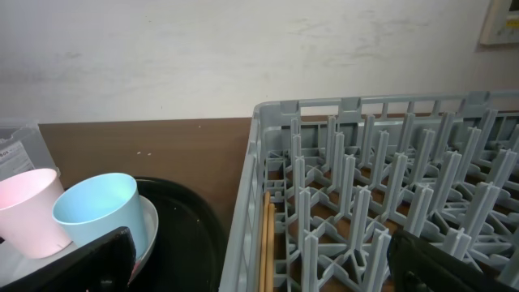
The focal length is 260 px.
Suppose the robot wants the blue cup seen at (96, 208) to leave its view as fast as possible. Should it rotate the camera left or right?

right

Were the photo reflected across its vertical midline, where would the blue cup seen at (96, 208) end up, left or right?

right

